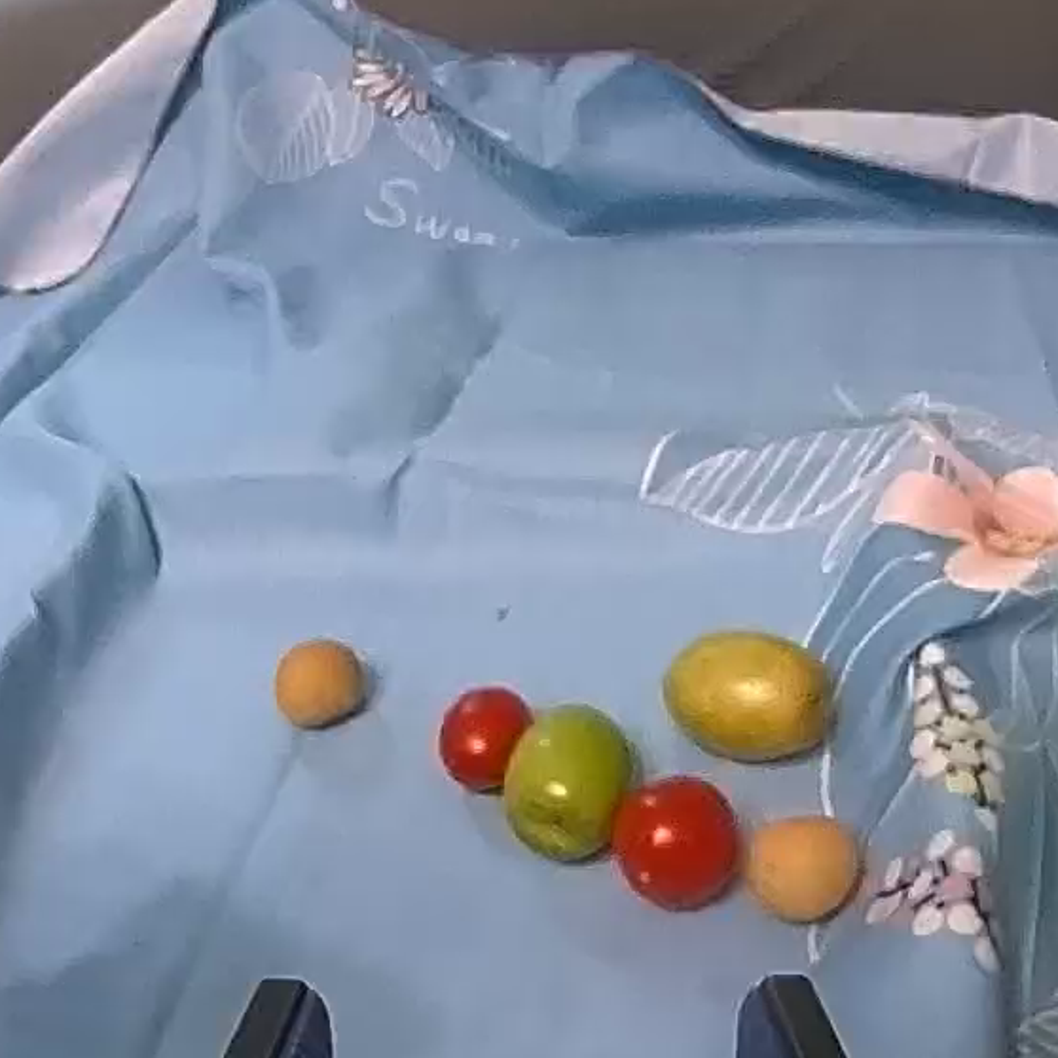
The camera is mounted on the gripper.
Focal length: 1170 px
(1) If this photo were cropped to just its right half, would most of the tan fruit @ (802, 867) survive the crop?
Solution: Yes
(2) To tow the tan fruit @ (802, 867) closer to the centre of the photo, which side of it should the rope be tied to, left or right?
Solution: Left
